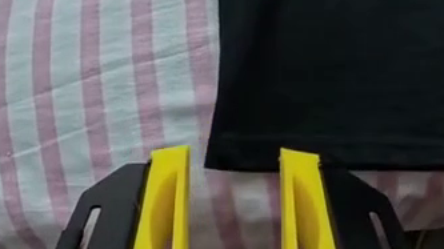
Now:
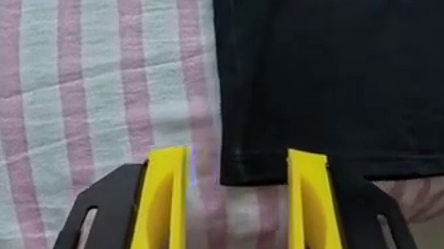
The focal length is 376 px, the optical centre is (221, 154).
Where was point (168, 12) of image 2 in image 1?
[177, 8]
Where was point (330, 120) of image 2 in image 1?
[349, 105]
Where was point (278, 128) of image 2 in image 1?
[287, 114]
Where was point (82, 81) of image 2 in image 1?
[99, 76]
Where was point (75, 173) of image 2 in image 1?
[94, 157]
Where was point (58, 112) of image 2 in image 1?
[80, 104]
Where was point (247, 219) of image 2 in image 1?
[256, 205]
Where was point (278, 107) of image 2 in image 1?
[286, 92]
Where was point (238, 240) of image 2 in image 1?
[250, 227]
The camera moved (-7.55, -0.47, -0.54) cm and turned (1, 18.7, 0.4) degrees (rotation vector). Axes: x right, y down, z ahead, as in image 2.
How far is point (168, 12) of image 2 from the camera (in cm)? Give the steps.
In image 1: (177, 8)
Lens distortion: too large to triangulate
Depth ≈ 23.3 cm
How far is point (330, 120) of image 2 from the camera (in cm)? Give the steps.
In image 1: (349, 105)
Lens distortion: small
Corrected for the turn = (349, 105) rotated by (-1, -18.7, -0.4) degrees = (221, 114)
Shift in x = 221 − 330 = -109 px
Pixels from centre = 221 − 221 = 0 px
Depth = (focal length × move right − pixels from centre × move ahead) ÷ shift = (376 × (-7.55) − 0 × (-0.54)) ÷ (-109) = (-2838.8 − 0) ÷ (-109) = -2838.8 ÷ (-109) = 26.0 cm
